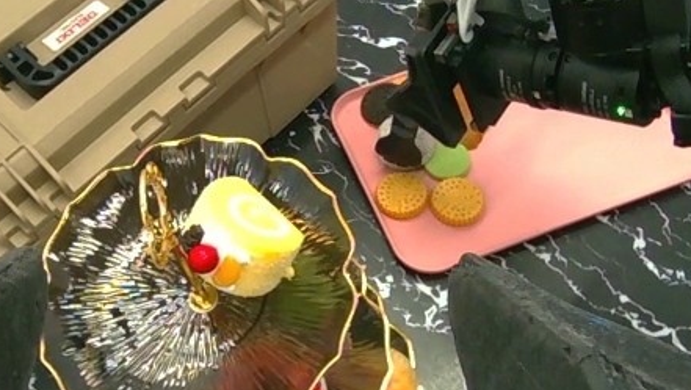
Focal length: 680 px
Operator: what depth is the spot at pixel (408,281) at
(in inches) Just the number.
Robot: 24.3
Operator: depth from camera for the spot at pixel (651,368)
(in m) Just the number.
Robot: 0.089
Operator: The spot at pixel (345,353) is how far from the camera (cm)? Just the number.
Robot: 44.5
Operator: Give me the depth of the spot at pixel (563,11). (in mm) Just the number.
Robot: 379
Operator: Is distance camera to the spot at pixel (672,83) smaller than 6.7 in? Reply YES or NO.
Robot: NO
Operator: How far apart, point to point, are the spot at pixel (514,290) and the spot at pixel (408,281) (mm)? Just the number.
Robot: 501
